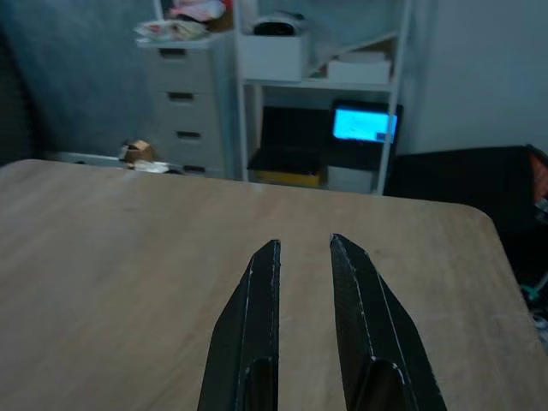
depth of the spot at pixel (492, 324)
It's 0.271 meters away.
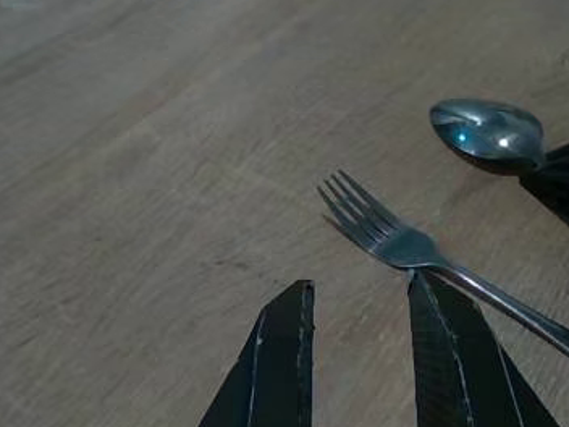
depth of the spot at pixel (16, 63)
It's 0.398 meters away.
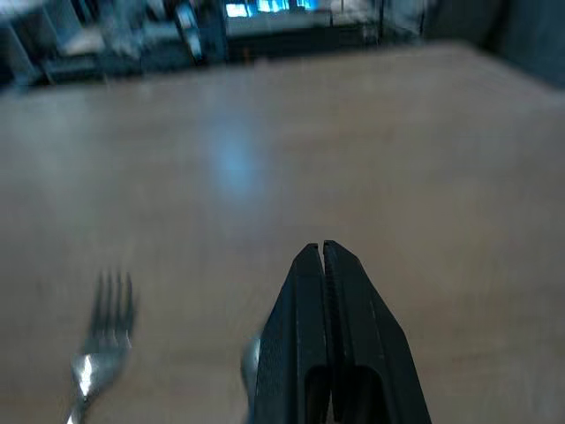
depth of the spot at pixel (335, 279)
It's 0.080 meters away.
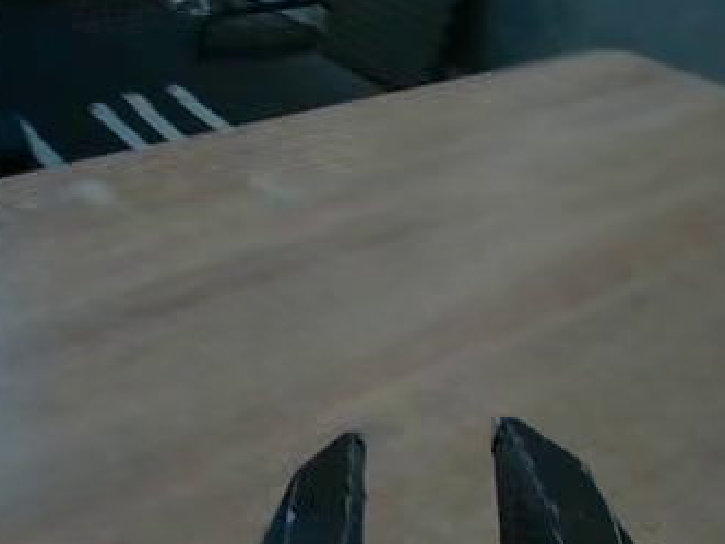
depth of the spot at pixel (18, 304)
It's 0.379 meters away.
